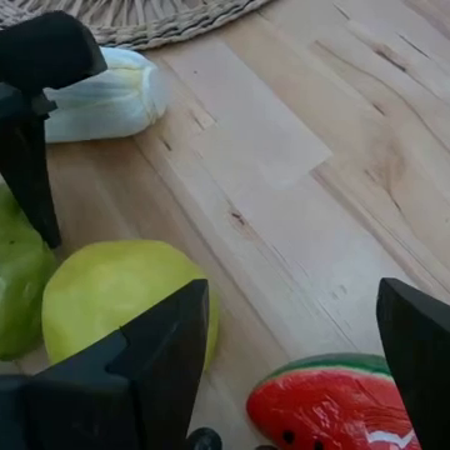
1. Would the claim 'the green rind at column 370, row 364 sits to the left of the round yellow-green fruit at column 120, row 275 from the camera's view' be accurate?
no
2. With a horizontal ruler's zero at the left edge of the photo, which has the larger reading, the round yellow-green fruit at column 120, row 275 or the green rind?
the green rind
